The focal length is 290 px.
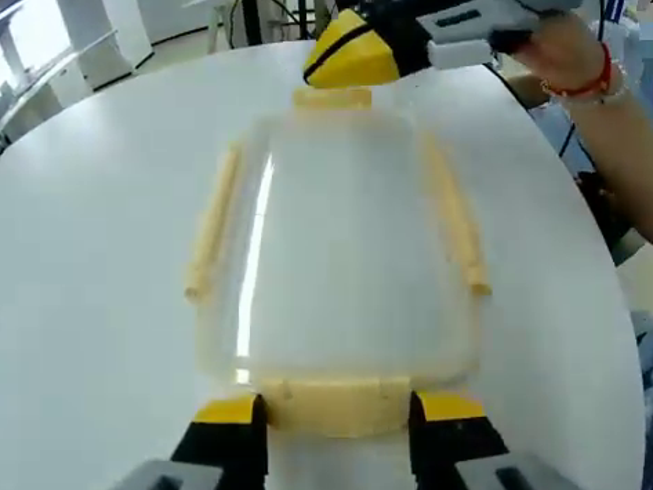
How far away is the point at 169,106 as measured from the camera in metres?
0.285

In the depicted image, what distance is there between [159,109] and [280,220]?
0.255m

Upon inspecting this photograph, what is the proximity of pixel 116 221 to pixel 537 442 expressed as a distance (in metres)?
0.318

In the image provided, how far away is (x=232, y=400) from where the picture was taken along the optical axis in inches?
3.79

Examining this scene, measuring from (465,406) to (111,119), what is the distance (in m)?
0.480

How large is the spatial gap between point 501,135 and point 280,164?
0.200 metres

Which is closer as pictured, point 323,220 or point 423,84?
point 323,220

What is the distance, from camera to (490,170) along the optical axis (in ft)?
0.643

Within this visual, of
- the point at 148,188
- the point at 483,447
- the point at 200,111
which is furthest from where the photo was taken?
the point at 200,111

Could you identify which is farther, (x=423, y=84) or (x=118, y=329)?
(x=423, y=84)

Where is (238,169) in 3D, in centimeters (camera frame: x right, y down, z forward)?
(-6.6, -5.7, 20.7)

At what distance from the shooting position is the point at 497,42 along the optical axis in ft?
0.366

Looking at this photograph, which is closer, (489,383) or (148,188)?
(489,383)

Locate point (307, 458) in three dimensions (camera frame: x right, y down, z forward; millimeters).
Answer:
(-9, 95, 105)

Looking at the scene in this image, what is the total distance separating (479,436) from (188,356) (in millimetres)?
137

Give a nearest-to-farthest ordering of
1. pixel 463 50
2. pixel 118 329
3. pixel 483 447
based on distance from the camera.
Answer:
pixel 483 447 → pixel 463 50 → pixel 118 329

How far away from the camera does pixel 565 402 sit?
10.2 centimetres

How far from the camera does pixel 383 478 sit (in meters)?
0.098

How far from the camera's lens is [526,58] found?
0.448 ft

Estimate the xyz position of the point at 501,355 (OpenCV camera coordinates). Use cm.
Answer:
(9.1, 5.6, 12.4)

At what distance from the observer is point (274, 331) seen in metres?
0.140

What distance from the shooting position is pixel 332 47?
0.137 meters

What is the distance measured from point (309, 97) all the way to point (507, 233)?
0.202 metres
